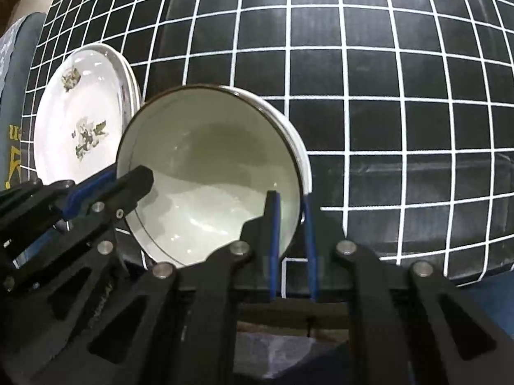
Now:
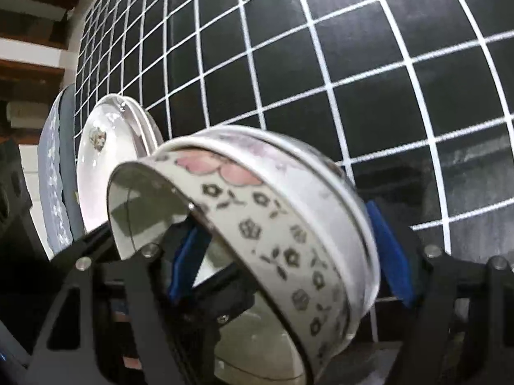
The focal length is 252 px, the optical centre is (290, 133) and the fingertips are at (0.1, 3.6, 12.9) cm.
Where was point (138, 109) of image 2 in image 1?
[126, 65]
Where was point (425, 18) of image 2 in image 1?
[369, 72]
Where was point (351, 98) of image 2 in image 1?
[300, 110]
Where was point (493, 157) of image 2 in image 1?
[388, 175]
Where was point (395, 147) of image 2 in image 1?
[321, 151]
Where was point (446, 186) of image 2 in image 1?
[350, 186]
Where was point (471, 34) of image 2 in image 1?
[397, 92]
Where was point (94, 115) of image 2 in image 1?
[76, 56]
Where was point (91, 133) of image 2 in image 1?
[66, 72]
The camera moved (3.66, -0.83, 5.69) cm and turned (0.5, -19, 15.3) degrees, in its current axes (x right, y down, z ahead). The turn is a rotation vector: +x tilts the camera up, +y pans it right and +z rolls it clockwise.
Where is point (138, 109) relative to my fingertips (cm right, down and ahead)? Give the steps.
Match in image 1: (126, 65)
Lens distortion: too large to triangulate
Estimated depth: about 19.6 cm
Right of the camera: about -13.7 cm
Down from the camera: about -2.2 cm
From the fingertips = (right, down, depth) - fingertips = (-13.7, -2.2, 19.6) - (0.1, 3.6, 12.9) = (-13.8, -5.8, 6.7) cm
Between the fingers? no
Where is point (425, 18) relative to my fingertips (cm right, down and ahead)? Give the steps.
Match in image 1: (369, 72)
Lens distortion: too large to triangulate
Estimated depth: about 13.0 cm
Right of the camera: about 8.5 cm
Down from the camera: about -7.3 cm
From the fingertips = (right, down, depth) - fingertips = (8.5, -7.3, 13.0) - (0.1, 3.6, 12.9) = (8.4, -10.9, 0.1) cm
Between the fingers? no
